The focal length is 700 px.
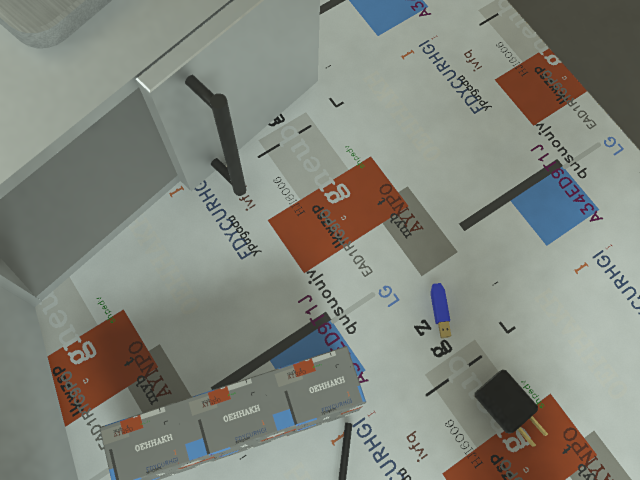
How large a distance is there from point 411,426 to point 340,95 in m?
0.291

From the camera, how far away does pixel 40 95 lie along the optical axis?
1.432ft

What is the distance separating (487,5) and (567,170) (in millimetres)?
178

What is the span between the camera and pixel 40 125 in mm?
430

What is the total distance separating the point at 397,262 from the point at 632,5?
57.14 inches

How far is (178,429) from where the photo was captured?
454 mm

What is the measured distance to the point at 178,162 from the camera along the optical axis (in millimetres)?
541

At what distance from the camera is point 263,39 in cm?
50.0

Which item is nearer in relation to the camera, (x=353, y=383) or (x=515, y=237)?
(x=353, y=383)

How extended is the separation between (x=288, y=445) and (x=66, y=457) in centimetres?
16.3

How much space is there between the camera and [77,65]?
44.4 cm

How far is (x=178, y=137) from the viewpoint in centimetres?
51.0

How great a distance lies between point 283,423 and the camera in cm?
45.6

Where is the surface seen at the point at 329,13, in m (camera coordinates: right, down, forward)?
(0.009, -0.211, 0.656)

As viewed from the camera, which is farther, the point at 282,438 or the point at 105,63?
the point at 282,438

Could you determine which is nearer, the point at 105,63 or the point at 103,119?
the point at 105,63

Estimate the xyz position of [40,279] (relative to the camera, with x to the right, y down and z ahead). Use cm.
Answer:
(-22.2, 3.1, 56.0)
